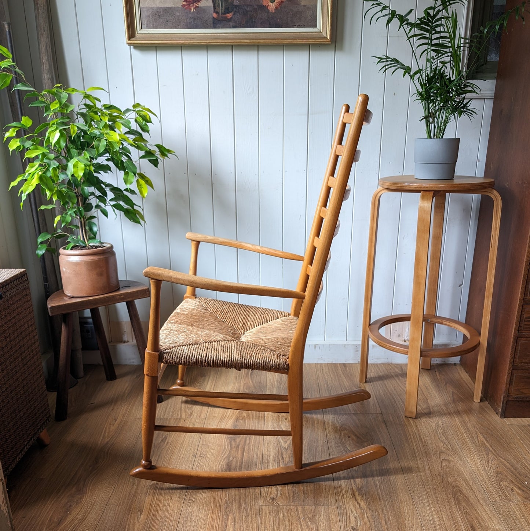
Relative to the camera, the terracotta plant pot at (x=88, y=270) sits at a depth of 191 cm.
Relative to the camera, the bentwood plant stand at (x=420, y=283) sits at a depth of 190 cm.
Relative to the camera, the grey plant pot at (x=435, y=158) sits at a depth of 187 cm.
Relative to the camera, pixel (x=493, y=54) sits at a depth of 210 cm.
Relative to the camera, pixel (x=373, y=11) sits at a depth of 198 cm.
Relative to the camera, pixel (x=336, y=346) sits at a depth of 230 cm.
